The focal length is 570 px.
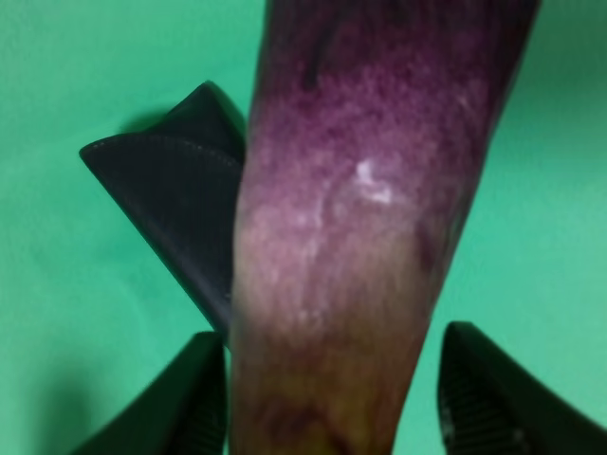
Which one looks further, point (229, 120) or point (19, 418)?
point (19, 418)

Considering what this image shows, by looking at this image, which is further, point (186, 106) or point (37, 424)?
point (37, 424)

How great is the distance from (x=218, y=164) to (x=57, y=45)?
60 mm

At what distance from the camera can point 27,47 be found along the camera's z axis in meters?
0.17

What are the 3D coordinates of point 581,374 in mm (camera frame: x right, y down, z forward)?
(91, 48, 194)

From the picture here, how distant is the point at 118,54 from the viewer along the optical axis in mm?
169

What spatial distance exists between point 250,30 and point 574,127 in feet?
0.33

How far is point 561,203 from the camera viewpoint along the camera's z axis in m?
0.18

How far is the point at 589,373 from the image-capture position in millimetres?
194

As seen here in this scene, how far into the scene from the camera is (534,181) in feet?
0.59

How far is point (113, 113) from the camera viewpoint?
6.99 inches

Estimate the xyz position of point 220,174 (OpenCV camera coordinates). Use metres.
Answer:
(-0.024, -0.016, 0.159)

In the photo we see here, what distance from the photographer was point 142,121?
0.18 meters

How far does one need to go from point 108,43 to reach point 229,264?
7.3 cm

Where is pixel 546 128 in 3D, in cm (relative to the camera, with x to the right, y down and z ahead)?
(7.2, -3.1, 17.7)

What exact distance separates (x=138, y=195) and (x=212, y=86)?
38mm

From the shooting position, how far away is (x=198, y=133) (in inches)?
6.36

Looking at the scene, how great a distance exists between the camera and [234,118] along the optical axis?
0.547 feet

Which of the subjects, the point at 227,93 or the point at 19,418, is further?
the point at 19,418
